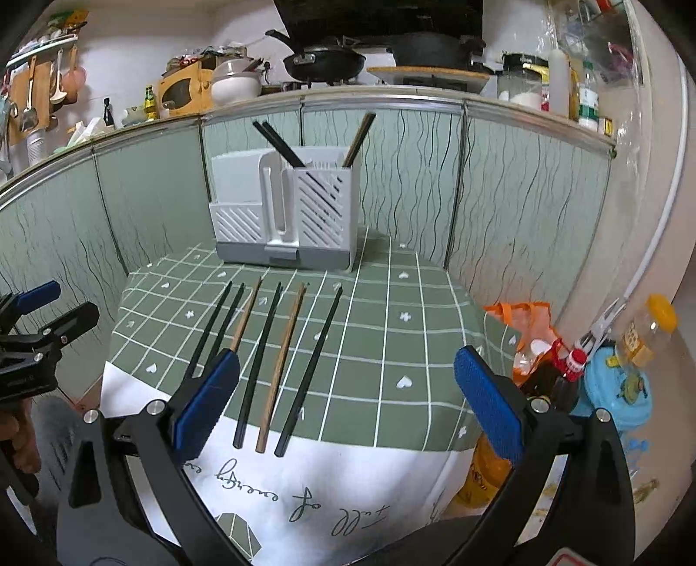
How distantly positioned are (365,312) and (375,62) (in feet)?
3.953

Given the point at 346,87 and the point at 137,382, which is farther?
the point at 346,87

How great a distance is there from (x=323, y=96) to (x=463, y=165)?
418 millimetres

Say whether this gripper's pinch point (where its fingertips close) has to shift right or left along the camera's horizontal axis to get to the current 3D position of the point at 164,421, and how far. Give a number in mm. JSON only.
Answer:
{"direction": "left", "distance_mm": 57}

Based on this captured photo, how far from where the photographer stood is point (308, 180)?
1.121 ft

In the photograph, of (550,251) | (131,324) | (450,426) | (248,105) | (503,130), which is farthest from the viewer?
(248,105)

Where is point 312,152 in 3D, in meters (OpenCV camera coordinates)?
(-0.052, -0.201, 0.395)

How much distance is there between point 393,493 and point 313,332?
200mm

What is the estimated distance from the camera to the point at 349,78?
0.830m

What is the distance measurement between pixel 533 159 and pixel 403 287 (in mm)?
492

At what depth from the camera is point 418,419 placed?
215 millimetres

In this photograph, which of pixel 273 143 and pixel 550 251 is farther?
pixel 550 251

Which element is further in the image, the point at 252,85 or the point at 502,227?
the point at 252,85

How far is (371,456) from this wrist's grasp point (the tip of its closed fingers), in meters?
0.128

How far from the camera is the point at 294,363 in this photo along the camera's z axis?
0.272 meters

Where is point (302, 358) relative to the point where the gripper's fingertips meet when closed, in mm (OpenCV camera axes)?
(-48, 50, 149)

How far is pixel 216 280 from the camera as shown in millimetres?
396

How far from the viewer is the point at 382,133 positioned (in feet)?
2.018

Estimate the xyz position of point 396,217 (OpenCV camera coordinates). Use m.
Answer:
(0.143, -0.170, 0.728)

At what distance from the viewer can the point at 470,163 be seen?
56.2 cm

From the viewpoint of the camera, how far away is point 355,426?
0.213 meters

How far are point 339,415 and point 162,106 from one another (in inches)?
60.21

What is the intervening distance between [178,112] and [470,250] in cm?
138.9

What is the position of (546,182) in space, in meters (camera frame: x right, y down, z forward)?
(0.502, -0.239, 0.498)

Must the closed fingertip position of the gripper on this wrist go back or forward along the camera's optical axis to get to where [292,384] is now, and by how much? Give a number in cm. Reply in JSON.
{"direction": "forward", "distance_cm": 12.1}

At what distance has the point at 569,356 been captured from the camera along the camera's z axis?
399mm

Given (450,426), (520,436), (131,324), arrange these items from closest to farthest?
(520,436), (450,426), (131,324)
